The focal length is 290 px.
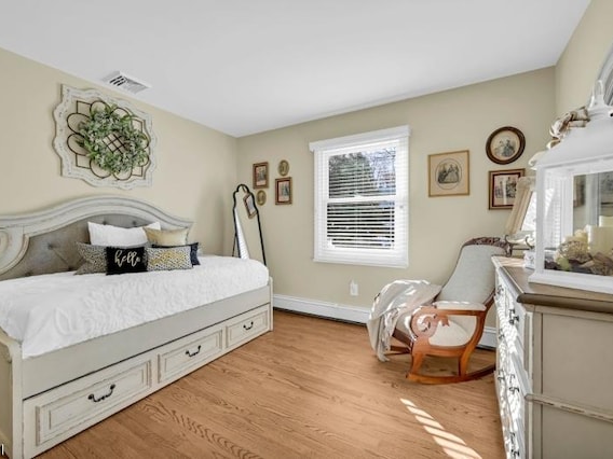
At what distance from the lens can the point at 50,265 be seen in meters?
2.28

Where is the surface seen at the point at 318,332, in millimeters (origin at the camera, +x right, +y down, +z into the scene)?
(128, 1120, 3209)

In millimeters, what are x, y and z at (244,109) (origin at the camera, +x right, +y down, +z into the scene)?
(-717, -1376, 3340)

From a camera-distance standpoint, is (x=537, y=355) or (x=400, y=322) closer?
(x=537, y=355)

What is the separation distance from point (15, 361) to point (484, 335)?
11.2 feet

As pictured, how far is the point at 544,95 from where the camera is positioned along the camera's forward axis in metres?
2.61

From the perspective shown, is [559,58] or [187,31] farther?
[559,58]

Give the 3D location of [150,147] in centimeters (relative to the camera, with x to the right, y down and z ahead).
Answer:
(-171, -90, 314)

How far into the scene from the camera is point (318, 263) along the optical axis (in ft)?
12.3

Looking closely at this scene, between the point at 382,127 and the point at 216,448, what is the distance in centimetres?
316

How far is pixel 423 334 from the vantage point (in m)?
2.18

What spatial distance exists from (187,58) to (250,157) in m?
1.93

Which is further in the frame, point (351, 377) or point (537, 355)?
point (351, 377)

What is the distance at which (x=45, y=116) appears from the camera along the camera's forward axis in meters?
2.35

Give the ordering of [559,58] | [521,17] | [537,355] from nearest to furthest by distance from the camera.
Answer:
[537,355] < [521,17] < [559,58]

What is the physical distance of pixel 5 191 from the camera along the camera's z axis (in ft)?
7.00

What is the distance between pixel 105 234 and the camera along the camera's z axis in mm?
2510

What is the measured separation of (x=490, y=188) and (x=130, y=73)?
3.40 meters

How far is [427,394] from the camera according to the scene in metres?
2.06

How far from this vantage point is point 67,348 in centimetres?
155

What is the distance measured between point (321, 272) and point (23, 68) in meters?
3.37

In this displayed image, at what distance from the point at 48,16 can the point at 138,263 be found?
1736mm

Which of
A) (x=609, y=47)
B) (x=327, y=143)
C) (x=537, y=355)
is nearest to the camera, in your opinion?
(x=537, y=355)
